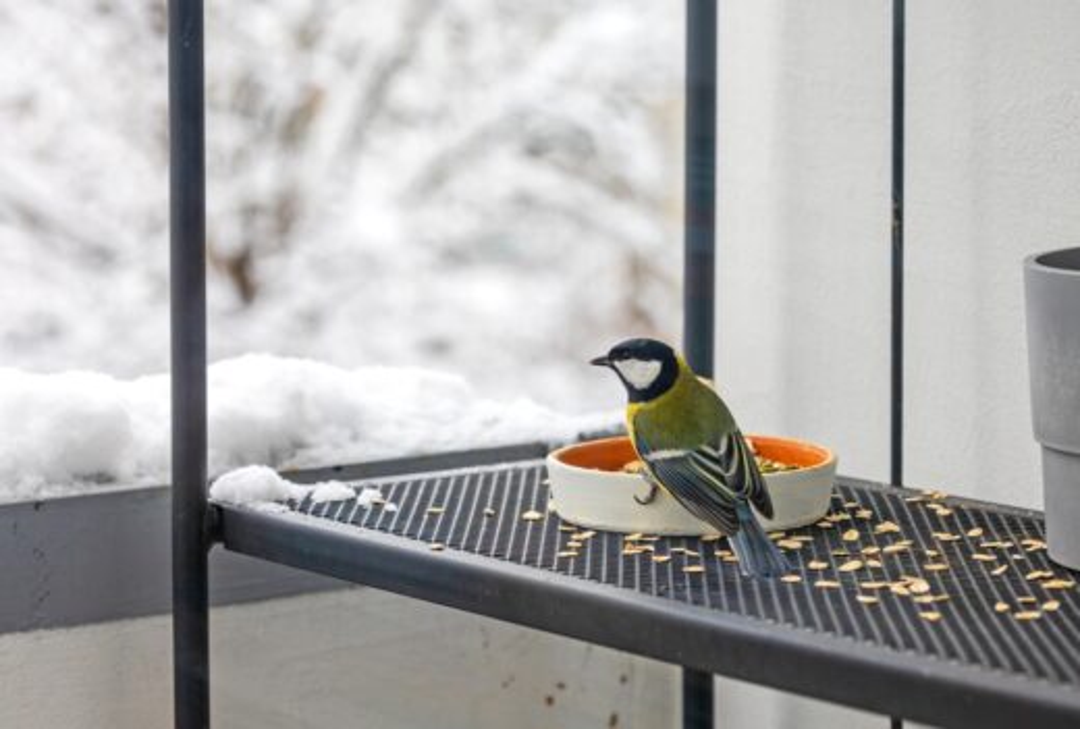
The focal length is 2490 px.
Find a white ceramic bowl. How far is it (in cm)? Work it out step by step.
Pixel: (615, 489)
Edge pixels: (551, 491), (831, 484)
Apparent size = sqrt((831 - 551)**2 + (491 - 484)**2) = 280 px
Actual size ~ 12.9 cm
Distance = focal length * actual size / apparent size = 2490 * 12.9 / 280 = 114.7 cm
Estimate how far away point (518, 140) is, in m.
1.64
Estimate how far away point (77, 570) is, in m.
1.30
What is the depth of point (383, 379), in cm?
151.7
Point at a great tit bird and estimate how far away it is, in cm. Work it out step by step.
Pixel: (694, 449)
Edge pixels: (624, 341), (775, 574)
Apparent size = sqrt((775 - 624)**2 + (574 - 341)**2) = 278 px
Actual size ~ 12.6 cm
Distance = focal length * actual size / apparent size = 2490 * 12.6 / 278 = 112.9 cm
